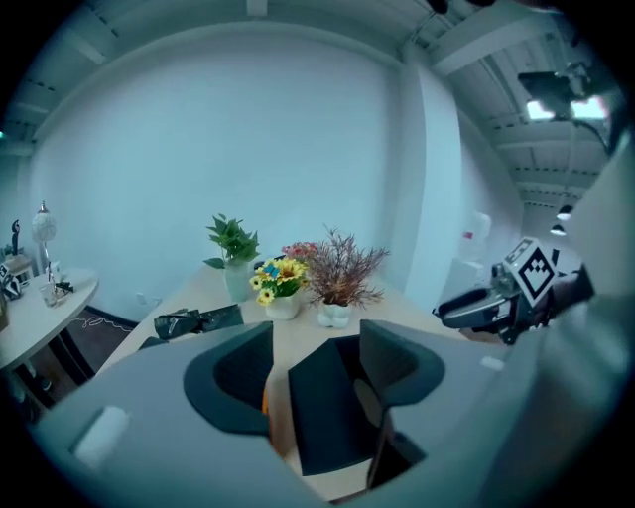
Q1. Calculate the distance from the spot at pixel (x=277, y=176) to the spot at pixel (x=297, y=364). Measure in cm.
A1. 93.5 centimetres

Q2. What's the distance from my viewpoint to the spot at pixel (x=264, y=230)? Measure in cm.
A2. 91.3 centimetres

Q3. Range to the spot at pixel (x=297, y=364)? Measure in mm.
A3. 263 millimetres

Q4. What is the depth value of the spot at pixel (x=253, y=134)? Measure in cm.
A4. 72.8 centimetres

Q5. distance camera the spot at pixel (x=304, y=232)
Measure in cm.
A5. 98.8 centimetres

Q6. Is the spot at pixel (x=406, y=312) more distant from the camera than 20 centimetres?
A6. yep

